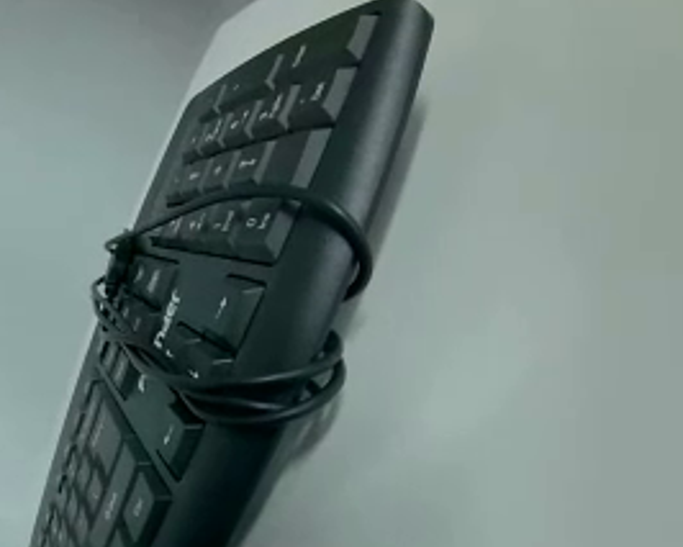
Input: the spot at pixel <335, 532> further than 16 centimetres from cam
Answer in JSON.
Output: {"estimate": false}
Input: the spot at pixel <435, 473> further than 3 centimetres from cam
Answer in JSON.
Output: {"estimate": true}
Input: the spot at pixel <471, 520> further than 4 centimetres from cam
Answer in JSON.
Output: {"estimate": true}
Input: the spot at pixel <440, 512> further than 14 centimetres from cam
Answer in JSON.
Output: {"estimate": false}
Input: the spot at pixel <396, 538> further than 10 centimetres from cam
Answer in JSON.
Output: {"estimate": false}
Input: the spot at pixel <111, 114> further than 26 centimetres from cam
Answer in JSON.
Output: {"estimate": true}
